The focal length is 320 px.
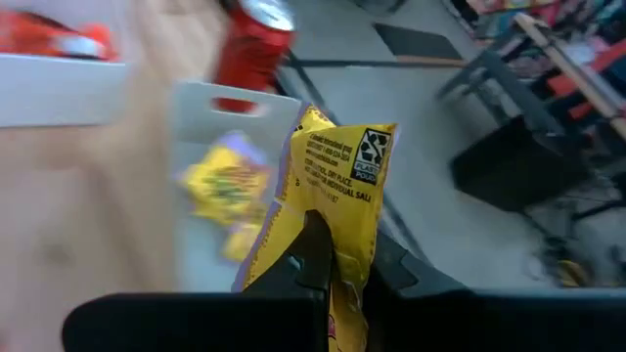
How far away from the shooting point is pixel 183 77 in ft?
1.21

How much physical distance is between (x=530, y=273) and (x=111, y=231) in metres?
2.61

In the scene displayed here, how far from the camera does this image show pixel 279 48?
31.4 centimetres

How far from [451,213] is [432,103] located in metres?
1.14

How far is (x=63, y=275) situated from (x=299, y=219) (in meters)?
0.21

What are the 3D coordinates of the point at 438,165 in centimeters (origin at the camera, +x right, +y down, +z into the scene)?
(91.8, -6.6, 229.1)

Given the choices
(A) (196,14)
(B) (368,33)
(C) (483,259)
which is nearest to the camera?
(A) (196,14)

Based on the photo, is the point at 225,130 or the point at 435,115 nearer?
the point at 225,130

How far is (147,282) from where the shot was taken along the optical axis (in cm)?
24.4

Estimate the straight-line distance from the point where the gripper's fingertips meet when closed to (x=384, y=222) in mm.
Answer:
1673

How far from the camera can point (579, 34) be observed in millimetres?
2704

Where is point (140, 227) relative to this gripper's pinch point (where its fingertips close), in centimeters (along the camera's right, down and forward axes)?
(-15.1, 2.5, 15.2)

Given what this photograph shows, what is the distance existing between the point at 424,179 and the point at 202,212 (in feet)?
6.61

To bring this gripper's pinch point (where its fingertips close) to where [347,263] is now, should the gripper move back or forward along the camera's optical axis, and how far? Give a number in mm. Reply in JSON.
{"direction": "back", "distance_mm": 27}

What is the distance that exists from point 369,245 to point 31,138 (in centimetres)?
30.4

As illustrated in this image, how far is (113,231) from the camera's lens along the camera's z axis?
0.25 m

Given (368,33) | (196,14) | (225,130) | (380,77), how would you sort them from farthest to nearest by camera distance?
(368,33) → (380,77) → (196,14) → (225,130)

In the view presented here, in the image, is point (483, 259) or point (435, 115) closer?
point (483, 259)

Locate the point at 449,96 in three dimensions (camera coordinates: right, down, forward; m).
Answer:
(1.322, -0.751, 3.034)

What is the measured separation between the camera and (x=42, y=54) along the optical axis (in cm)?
25.9

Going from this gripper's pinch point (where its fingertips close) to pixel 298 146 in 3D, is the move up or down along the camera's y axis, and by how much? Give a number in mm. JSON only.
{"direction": "up", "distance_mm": 28}

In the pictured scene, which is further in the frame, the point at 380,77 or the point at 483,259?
the point at 380,77

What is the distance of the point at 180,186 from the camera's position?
29.4cm

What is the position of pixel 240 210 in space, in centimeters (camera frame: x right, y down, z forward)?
(-6.3, 3.2, 28.4)

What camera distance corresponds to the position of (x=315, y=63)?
85.93 inches

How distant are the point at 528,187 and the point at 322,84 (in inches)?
61.03

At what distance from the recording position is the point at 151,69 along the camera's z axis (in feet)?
1.15
